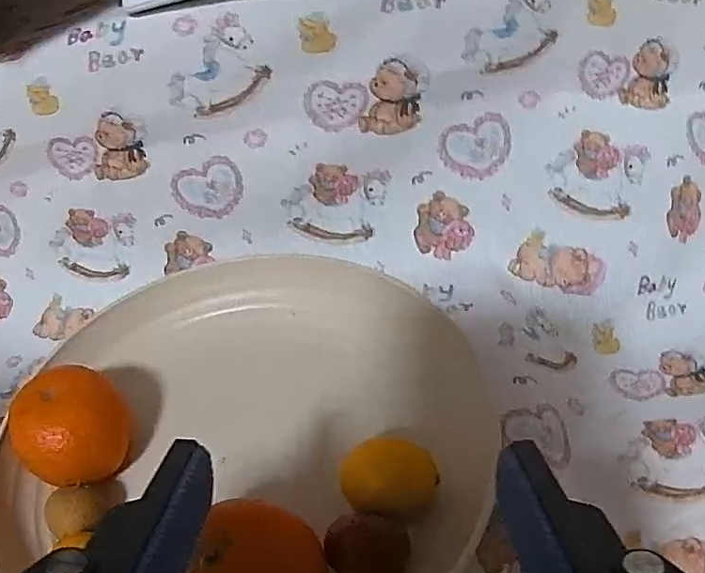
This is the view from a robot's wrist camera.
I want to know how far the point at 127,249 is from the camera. 29.4 centimetres
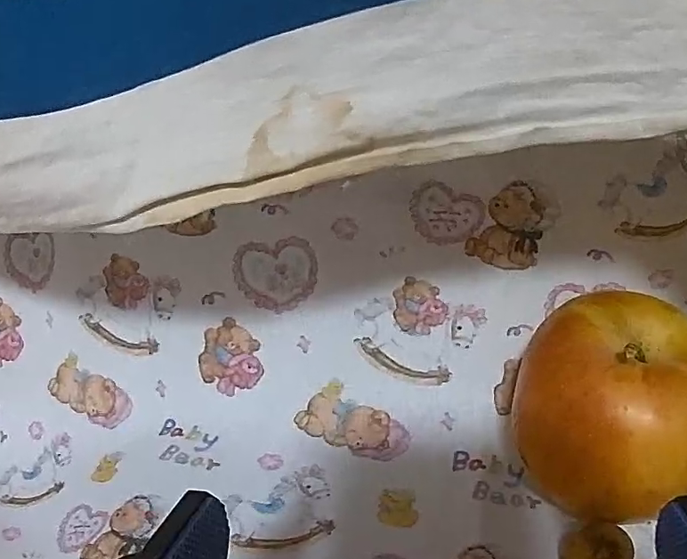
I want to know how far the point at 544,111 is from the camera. 12.7 centimetres
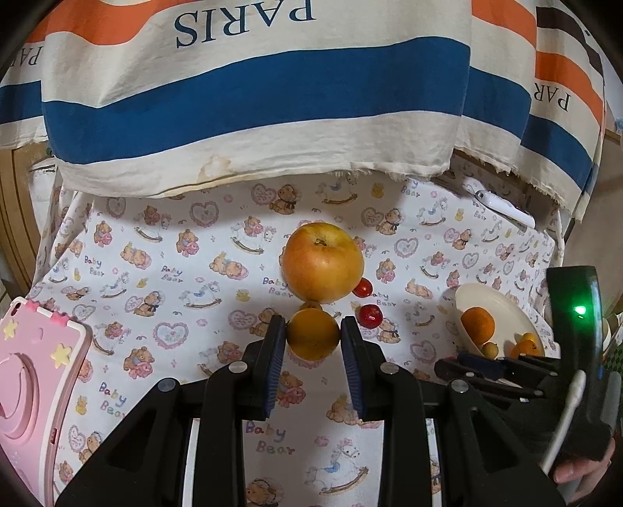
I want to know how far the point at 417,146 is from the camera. 14.2 centimetres
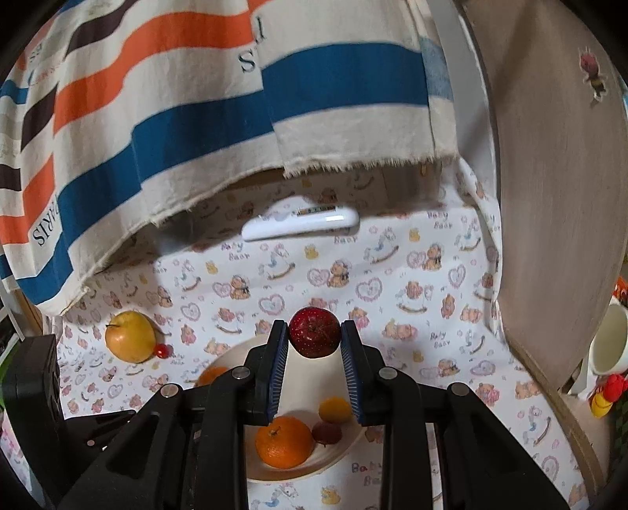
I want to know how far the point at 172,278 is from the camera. 30.6 centimetres
